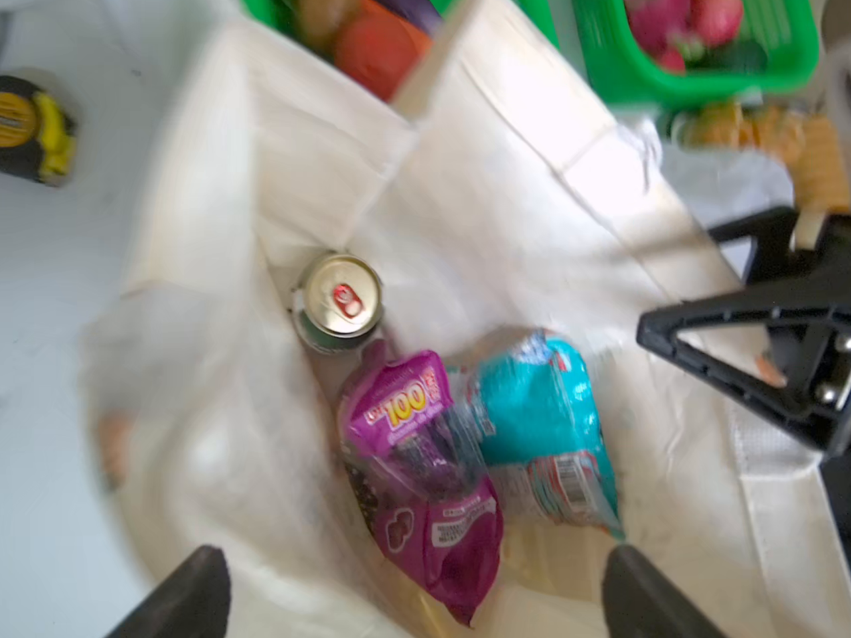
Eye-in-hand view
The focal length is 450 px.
Input: With the photo rotated by two full turns, is the teal packet @ (542,429) to the right or left of the green can @ (340,294)?
(A) right
(B) left
Output: A
Input: A speaker who always confuses left and right asks for 'the right one' of the tape measure @ (13,126) and the teal packet @ (542,429) in this picture. Which do they actually want, the tape measure @ (13,126) or the teal packet @ (542,429)?
(A) the tape measure
(B) the teal packet
Output: A
Input: When passing the tape measure @ (13,126) over to the purple pouch @ (424,471), does the object travel leftward in the photo?
(A) no
(B) yes
Output: A
Input: Seen from the camera, would moving rightward make the gripper's sideways miss of the green can @ (340,294) worse?
(A) yes
(B) no
Output: A
